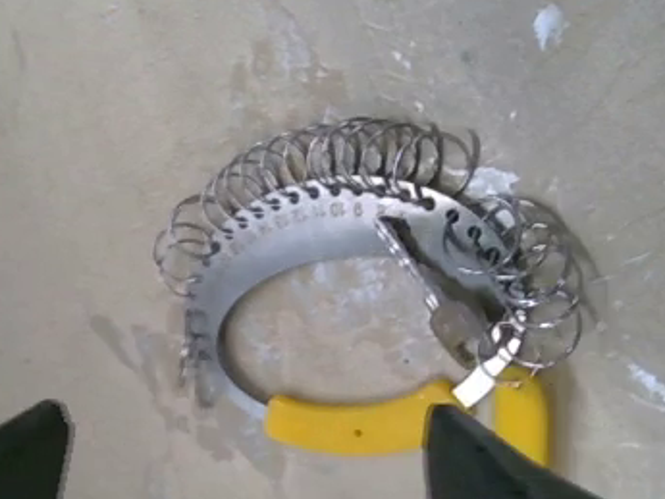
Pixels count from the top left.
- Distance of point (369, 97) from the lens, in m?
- Depth: 0.234 m.
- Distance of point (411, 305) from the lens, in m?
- Depth: 0.239 m.
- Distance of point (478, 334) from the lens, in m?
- Depth: 0.227 m.
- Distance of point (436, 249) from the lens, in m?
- Depth: 0.229 m.
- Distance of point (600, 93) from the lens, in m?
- Depth: 0.197 m.
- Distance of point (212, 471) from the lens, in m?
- Depth: 0.305 m.
